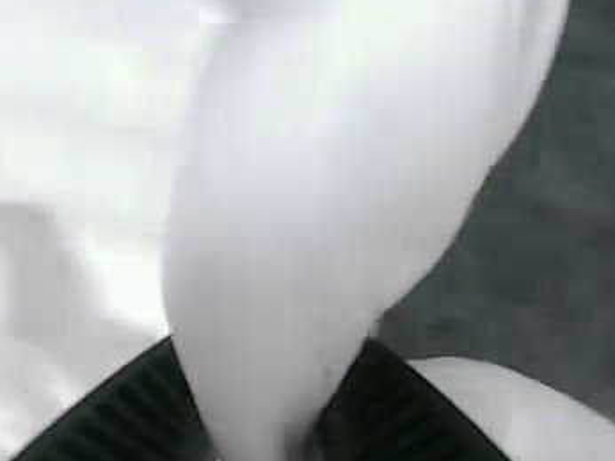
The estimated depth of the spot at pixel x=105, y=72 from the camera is 6.3 inches.
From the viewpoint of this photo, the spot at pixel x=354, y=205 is 5.2 inches away.
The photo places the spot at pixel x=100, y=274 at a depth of 7.0 inches.
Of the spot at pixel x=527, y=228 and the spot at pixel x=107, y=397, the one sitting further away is the spot at pixel x=527, y=228.
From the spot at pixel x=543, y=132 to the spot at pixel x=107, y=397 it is 4.1 inches.
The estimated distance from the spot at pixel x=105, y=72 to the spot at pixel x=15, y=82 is 0.7 inches.
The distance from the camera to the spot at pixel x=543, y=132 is 6.5 inches.
